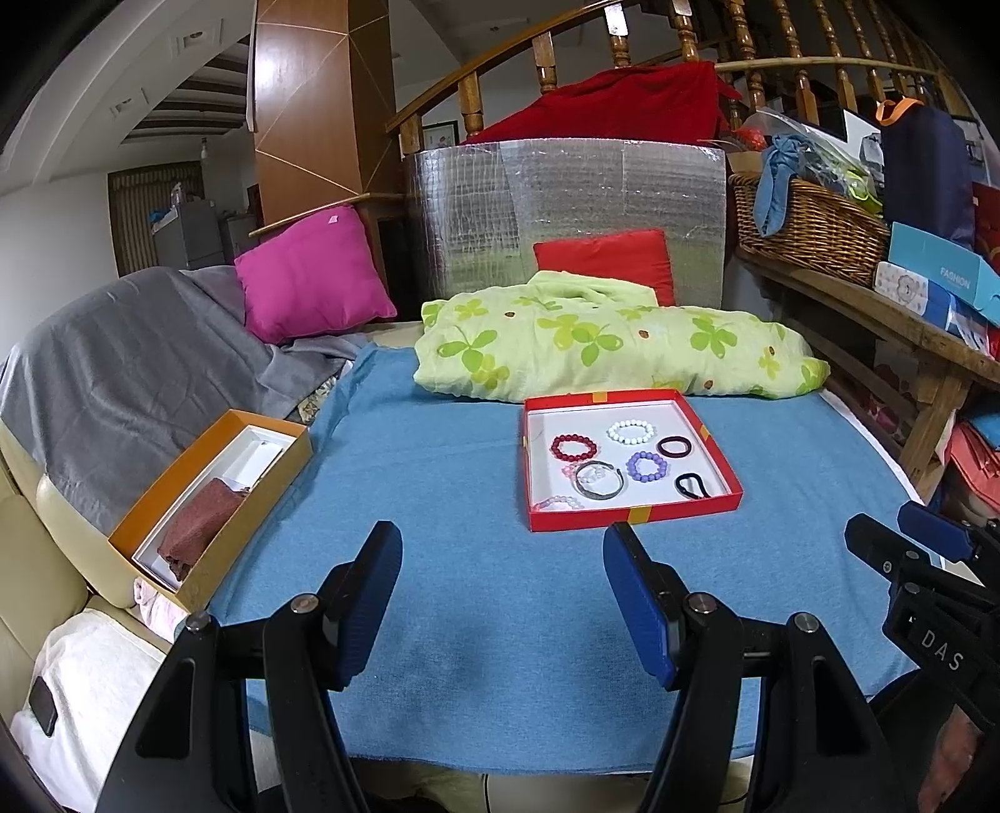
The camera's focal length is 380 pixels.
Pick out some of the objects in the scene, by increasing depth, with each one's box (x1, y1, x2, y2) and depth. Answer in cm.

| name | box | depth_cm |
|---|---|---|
| brown cloth | [158, 478, 245, 581] | 39.1 |
| orange cardboard box | [110, 410, 312, 612] | 58.0 |
| red box | [522, 390, 743, 532] | 61.7 |
| green floral quilt | [414, 271, 829, 402] | 64.6 |
| magenta pillow | [235, 206, 397, 345] | 81.3 |
| red pillow | [534, 229, 675, 306] | 101.0 |

